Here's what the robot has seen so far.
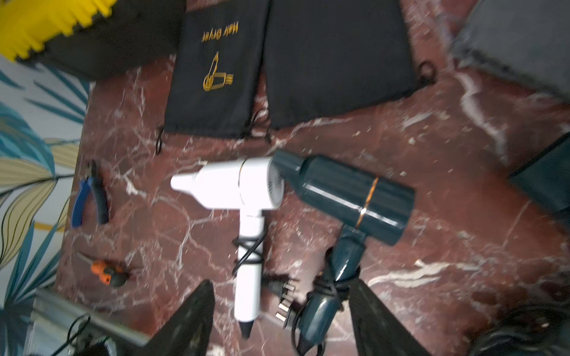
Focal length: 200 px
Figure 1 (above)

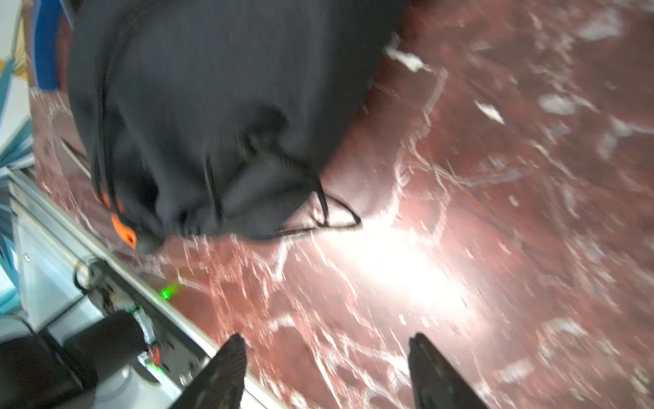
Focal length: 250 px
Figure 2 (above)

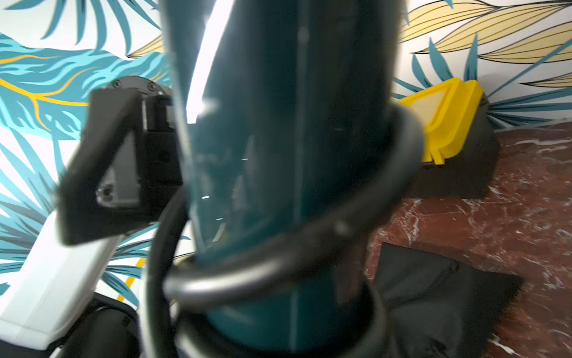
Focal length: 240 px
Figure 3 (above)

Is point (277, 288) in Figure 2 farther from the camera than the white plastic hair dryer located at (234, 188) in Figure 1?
No.
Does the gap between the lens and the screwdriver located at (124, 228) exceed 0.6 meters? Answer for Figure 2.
No.
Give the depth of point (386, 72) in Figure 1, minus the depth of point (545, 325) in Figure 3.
-0.044 meters.
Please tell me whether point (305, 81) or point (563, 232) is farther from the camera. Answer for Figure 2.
Point (563, 232).
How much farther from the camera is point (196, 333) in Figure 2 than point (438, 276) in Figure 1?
0.059 meters.
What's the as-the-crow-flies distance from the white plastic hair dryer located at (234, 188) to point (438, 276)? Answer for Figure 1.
0.261 meters.
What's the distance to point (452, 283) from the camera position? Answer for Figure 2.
0.162 meters.
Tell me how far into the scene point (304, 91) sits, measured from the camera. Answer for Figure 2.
0.095 meters.
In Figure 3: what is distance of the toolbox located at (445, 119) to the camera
0.409 meters.
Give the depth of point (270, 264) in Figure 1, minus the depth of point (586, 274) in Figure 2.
0.167 meters.
